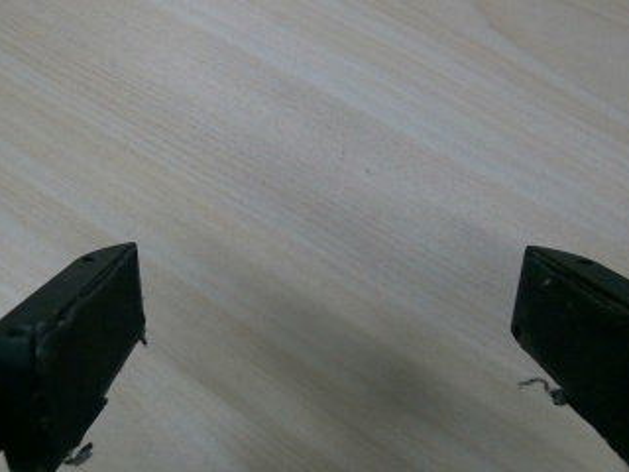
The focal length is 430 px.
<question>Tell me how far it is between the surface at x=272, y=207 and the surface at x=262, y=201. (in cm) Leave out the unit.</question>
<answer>0.4</answer>
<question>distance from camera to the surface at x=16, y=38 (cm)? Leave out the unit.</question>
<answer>15.2</answer>
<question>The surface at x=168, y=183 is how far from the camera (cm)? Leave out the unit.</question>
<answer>14.0</answer>
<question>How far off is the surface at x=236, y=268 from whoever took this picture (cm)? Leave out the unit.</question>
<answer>13.4</answer>
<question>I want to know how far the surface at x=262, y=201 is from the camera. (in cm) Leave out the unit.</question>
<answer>13.9</answer>
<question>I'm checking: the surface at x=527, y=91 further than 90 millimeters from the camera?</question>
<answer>yes</answer>
